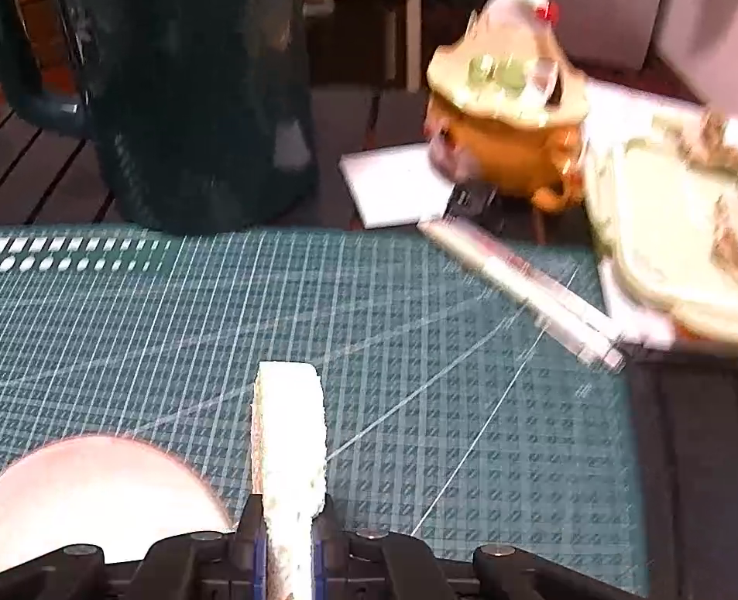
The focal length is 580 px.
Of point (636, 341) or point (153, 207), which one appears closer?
point (636, 341)

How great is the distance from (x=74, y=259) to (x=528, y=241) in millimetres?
288

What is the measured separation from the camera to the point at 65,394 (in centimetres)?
27.0

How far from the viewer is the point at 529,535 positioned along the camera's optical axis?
0.230m

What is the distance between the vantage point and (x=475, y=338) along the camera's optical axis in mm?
300

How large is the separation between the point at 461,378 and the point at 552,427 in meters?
0.052

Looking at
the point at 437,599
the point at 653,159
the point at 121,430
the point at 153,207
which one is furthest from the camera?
the point at 653,159

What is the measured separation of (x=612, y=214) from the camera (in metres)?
0.336

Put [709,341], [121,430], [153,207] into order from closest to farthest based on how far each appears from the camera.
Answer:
[121,430] < [709,341] < [153,207]

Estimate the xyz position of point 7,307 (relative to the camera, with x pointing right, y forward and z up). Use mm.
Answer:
(-223, 308, 1)

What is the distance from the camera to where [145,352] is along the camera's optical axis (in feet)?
0.949

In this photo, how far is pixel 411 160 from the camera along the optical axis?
15.81 inches

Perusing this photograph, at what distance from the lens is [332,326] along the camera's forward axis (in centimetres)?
30.3

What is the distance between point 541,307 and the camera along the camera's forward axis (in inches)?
11.96

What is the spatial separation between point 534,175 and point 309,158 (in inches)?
5.68

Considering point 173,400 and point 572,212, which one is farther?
point 572,212

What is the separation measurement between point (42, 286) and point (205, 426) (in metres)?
0.155

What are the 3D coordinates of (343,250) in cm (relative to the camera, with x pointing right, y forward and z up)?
(-1.5, 34.1, 2.9)

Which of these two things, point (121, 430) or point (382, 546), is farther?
point (121, 430)

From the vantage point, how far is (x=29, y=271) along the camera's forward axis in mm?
328

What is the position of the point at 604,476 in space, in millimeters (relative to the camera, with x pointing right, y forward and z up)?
(115, 249, -80)

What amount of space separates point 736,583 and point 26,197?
522 mm

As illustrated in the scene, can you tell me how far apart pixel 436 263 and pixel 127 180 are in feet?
0.640
